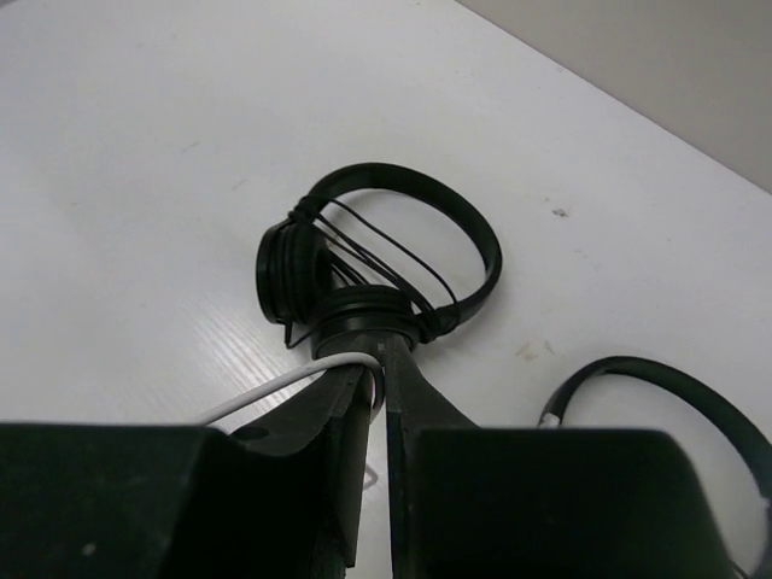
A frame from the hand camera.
How deep is the black plastic headphones @ (x=296, y=268) relative to the fingertips, in the gripper's pointing direction, in cm? A rough figure will do. Tell me briefly. Looks like 11 centimeters.
Should the end effector go left or right so it's aligned with the black plastic headphones @ (x=296, y=268)? Answer in a sentence. It's left for the black plastic headphones @ (x=296, y=268).
